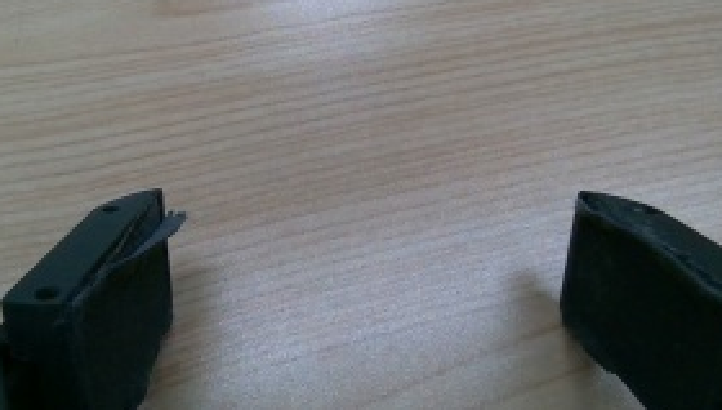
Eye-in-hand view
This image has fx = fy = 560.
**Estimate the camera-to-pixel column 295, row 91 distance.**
12.7 cm.

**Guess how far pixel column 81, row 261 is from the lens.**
6.7 cm.

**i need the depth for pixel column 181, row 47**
13.2 cm.

